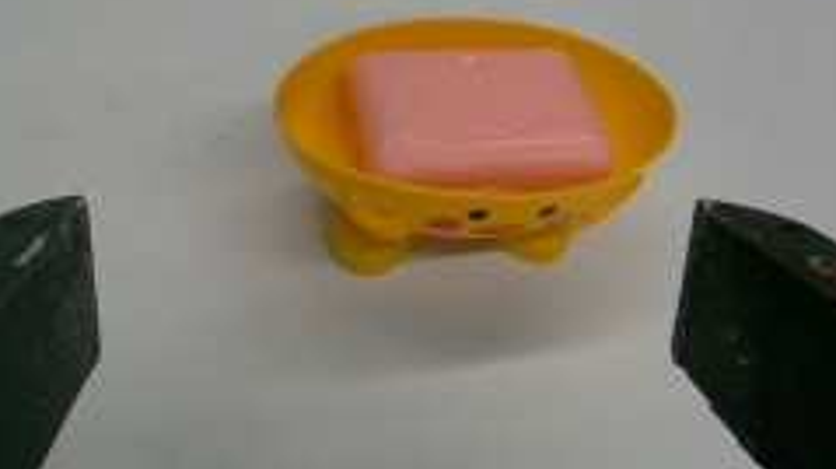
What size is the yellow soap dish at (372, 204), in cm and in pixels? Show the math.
Real size ≈ 12.2 cm
Opposite edges: (290, 151), (675, 127)
Apparent size = √((675 − 290)² + (151 − 127)²) = 386 px
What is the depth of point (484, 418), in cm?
23.1
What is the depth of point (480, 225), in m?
0.221
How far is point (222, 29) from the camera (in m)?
0.323
